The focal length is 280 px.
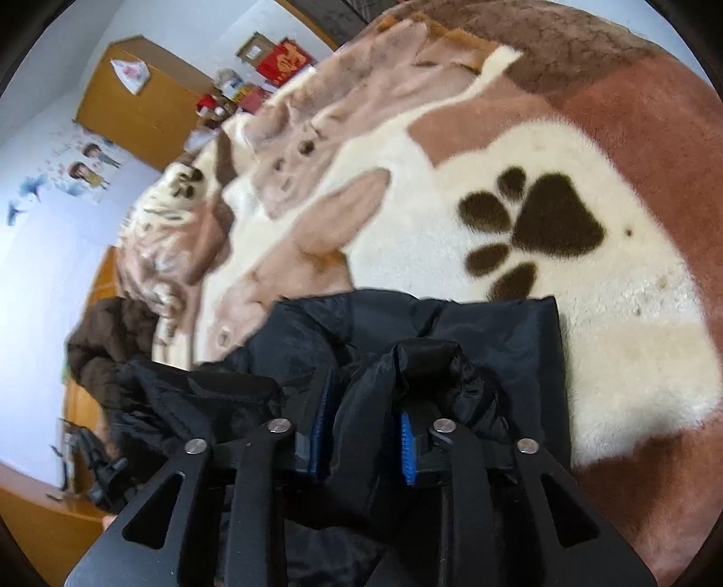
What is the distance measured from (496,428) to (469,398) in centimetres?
2.0

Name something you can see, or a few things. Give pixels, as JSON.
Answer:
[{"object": "wooden cabinet", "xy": [131, 104]}]

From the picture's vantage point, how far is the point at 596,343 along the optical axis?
0.400 ft

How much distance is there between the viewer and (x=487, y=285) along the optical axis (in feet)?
0.628

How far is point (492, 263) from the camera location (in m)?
0.191

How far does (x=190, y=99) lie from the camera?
1374 mm

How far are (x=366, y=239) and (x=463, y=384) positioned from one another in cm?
20.2

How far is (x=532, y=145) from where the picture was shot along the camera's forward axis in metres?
0.175

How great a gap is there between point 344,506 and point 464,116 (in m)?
0.335

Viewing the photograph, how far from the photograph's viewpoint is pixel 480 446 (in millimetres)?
65

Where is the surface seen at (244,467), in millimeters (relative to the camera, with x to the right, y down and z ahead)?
(-30, 42, 58)

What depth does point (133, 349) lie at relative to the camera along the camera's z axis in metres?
0.614

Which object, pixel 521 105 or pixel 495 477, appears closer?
pixel 495 477

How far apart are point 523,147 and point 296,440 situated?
261 millimetres

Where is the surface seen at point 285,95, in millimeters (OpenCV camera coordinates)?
(-189, -523, 538)

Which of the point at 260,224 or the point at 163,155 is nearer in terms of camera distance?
the point at 260,224

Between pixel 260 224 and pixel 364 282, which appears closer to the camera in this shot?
pixel 364 282

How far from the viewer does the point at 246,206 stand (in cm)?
53.7
